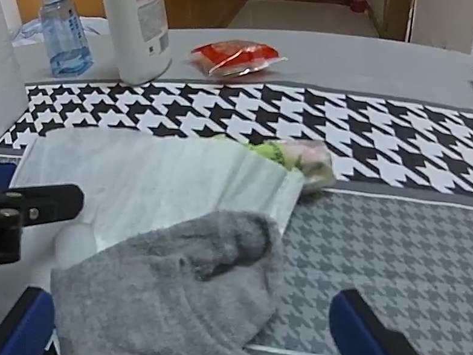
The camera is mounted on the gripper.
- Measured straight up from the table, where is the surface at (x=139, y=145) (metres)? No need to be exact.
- 0.04 m
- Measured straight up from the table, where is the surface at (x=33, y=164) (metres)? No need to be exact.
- 0.04 m
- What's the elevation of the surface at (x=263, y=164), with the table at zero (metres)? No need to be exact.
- 0.04 m
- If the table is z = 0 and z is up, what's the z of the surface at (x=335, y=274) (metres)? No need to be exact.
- 0.00 m
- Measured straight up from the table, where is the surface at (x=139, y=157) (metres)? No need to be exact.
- 0.03 m
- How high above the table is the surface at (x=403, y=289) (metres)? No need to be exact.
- 0.00 m
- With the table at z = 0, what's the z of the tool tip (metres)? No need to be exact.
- 0.03 m
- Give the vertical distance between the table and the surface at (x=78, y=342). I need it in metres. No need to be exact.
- 0.02 m
